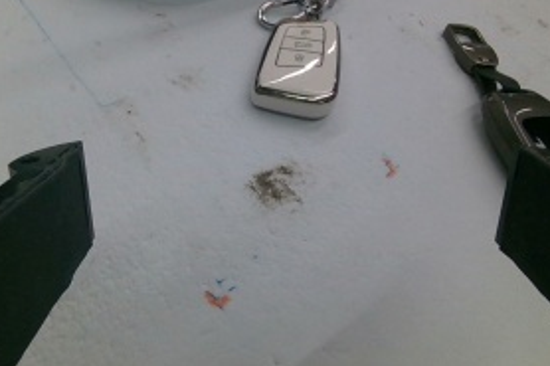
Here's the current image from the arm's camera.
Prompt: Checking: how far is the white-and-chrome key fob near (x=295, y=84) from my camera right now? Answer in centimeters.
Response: ~20.2 cm

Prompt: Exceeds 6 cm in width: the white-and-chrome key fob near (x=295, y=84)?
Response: No

